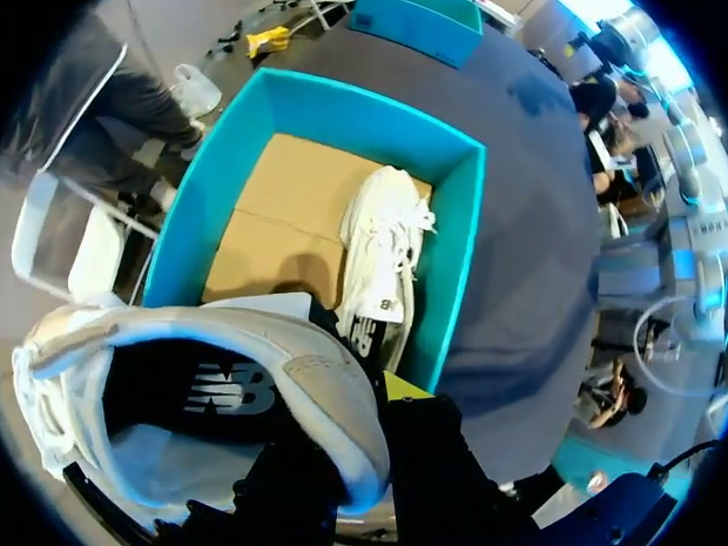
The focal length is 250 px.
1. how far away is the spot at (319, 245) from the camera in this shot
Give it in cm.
34.2
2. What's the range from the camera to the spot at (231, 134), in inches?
8.8
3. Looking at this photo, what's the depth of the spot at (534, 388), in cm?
42.0
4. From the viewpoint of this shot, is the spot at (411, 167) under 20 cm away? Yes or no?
no
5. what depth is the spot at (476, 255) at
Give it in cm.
40.2
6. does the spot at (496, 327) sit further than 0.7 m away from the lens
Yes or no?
no
